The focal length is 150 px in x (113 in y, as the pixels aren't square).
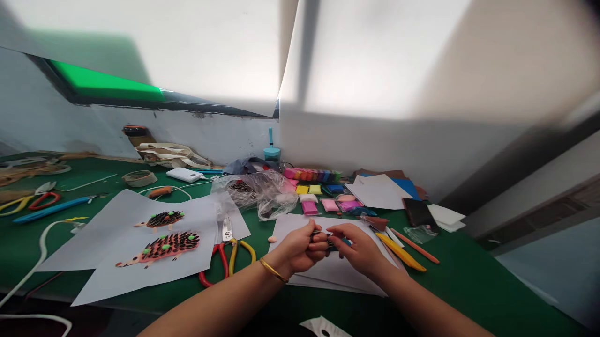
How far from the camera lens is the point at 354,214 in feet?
1.627

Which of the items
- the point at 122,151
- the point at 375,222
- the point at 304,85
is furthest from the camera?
the point at 122,151

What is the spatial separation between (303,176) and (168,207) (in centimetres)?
47.9

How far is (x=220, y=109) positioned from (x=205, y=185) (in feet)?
1.382

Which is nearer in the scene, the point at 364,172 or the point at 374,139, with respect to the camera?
the point at 374,139

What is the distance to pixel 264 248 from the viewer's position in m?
0.375

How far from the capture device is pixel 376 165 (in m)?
0.701

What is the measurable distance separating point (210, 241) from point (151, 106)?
75.0cm

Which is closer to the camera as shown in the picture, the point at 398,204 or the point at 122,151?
the point at 398,204

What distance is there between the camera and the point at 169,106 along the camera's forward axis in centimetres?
61.1

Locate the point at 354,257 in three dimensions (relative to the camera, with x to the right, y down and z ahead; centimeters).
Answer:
(11.3, 21.3, 27.6)

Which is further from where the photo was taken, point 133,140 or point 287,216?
point 133,140

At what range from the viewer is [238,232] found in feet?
1.349

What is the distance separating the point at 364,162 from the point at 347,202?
29.0cm

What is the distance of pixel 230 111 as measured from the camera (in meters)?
0.605

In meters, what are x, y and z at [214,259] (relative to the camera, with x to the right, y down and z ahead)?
(-0.182, 0.270, 0.341)

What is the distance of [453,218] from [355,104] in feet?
2.007

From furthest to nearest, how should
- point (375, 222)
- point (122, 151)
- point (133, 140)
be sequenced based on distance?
point (122, 151), point (133, 140), point (375, 222)

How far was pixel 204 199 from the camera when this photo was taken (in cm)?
47.7

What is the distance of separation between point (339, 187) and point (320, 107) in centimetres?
42.6

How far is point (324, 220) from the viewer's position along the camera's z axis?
477 mm

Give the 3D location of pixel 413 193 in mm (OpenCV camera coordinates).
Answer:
(513, 127, 640)

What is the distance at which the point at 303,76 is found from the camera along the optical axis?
1.645 ft
